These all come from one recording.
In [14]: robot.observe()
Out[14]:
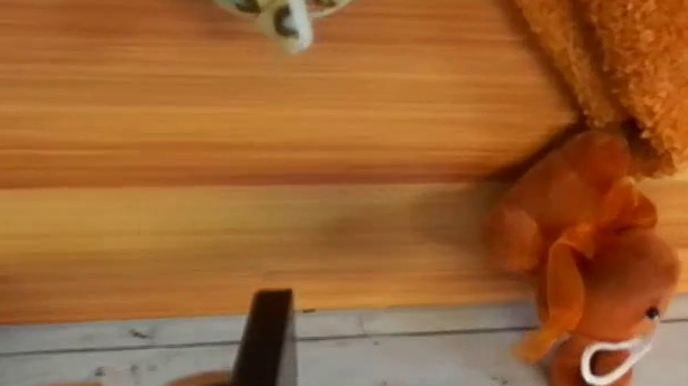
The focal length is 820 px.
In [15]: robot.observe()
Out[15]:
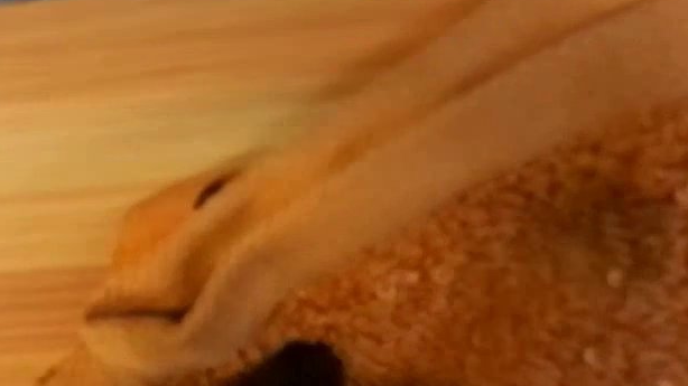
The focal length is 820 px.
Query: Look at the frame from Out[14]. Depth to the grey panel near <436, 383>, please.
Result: around 25.2 cm
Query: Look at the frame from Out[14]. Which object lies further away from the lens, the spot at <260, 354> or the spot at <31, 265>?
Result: the spot at <31, 265>
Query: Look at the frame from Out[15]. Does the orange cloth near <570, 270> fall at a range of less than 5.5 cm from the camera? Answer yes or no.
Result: no
